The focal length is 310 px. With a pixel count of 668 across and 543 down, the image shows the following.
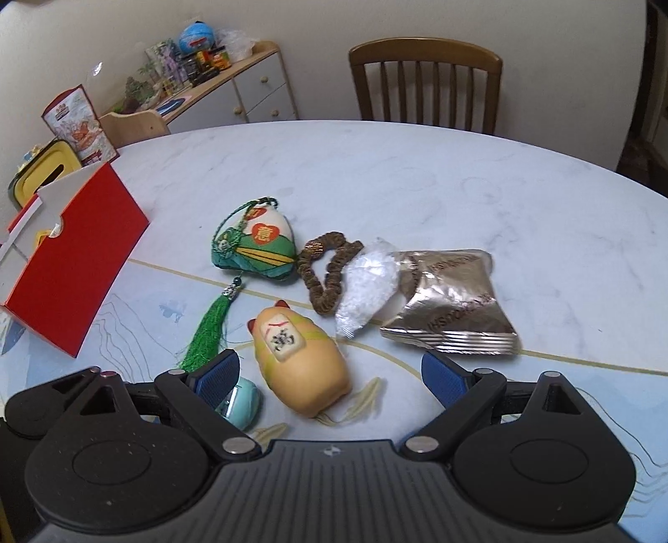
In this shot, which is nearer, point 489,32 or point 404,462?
point 404,462

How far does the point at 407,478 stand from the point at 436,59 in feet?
3.135

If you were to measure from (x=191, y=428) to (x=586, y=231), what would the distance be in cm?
33.9

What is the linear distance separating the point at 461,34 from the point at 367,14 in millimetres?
298

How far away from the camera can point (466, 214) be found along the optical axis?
26.8 cm

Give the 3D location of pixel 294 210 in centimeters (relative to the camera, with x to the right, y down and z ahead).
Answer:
(-3.7, -7.0, 31.4)

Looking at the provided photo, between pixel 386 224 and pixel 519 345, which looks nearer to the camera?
pixel 519 345

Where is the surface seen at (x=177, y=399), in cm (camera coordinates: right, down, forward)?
(-4.1, 3.2, 7.2)

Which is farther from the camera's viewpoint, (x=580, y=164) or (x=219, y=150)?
(x=219, y=150)

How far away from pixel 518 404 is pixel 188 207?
393 mm

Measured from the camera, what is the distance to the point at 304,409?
166 millimetres

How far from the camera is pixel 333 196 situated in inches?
12.44

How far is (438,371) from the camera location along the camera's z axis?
0.369 feet

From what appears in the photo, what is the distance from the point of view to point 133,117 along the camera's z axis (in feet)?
1.858

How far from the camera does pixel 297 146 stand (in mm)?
395

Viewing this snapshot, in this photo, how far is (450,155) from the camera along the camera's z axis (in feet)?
1.074

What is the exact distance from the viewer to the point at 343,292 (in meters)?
0.215

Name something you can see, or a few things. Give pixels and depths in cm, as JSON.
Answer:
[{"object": "open red cardboard box", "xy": [75, 259], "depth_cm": 25.3}, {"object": "silver foil packet", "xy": [451, 301], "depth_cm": 17.6}, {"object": "brown wooden chair", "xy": [431, 51], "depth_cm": 67.1}, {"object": "green embroidered fabric pouch", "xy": [255, 247], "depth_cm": 24.0}, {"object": "green tassel", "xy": [205, 334], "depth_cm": 23.2}, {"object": "pale marble-patterned table", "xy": [418, 180], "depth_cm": 30.9}]
